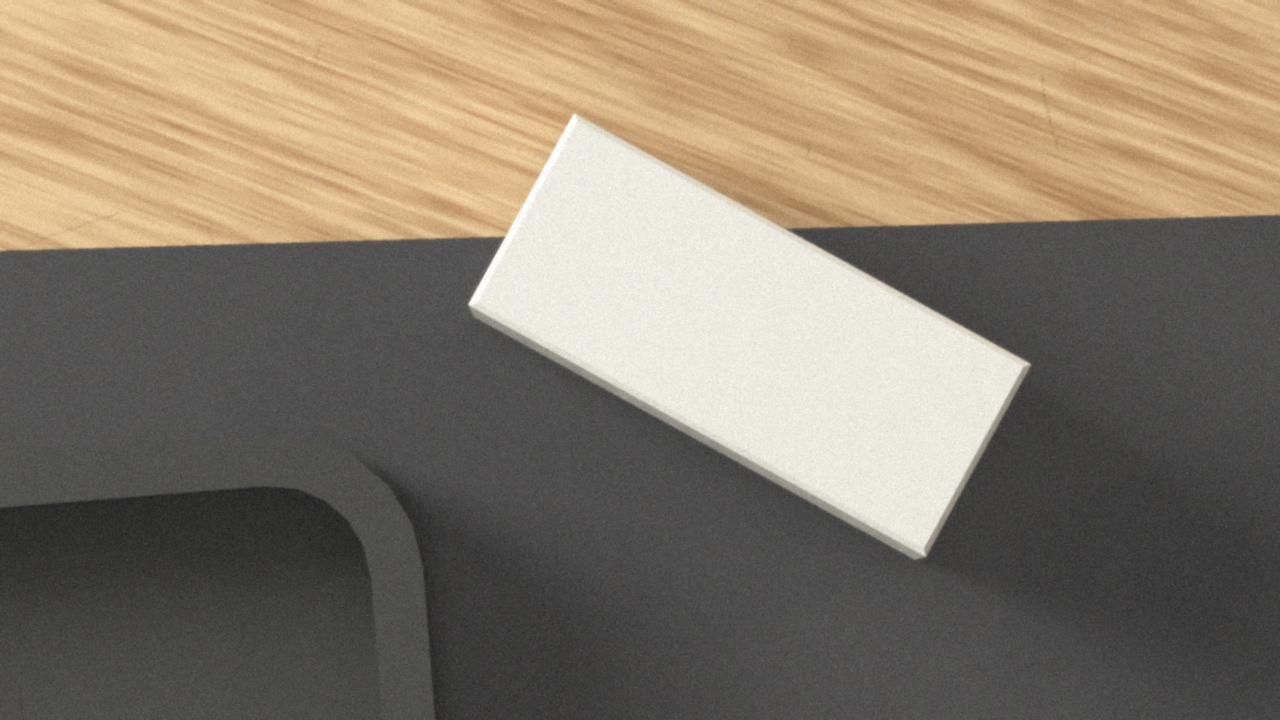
[request] Any idea how far pixel <385, 387> is from the box @ <748, 338>?
(a) 27 centimeters
(b) 10 centimeters
(c) 6 centimeters
(d) 16 centimeters
[reply] (c)
[request] Depth of the box @ <748, 338> from the viewer?
(a) 75 centimeters
(b) 129 centimeters
(c) 222 centimeters
(d) 380 centimeters
[reply] (a)
[request] Please determine how far apart pixel <781, 439> and pixel <1172, 45> are.
(a) 16 centimeters
(b) 2 centimeters
(c) 8 centimeters
(d) 4 centimeters
[reply] (c)
[request] How far into the scene is pixel <648, 399>, counting from the camera?
(a) 75 centimeters
(b) 138 centimeters
[reply] (a)
[request] Are the camera and pixel <781, 439> separated by more than 200 centimeters?
(a) No
(b) Yes
[reply] (a)
[request] Give me the range from the camera to pixel <1207, 537>.
(a) 78 centimeters
(b) 243 centimeters
(c) 138 centimeters
[reply] (a)
[request] What's the depth of pixel <254, 599> in this frame?
(a) 185 centimeters
(b) 120 centimeters
(c) 78 centimeters
[reply] (c)
[request] What distance is pixel <699, 430> from the camera at?
(a) 130 centimeters
(b) 75 centimeters
(c) 384 centimeters
(d) 223 centimeters
[reply] (b)
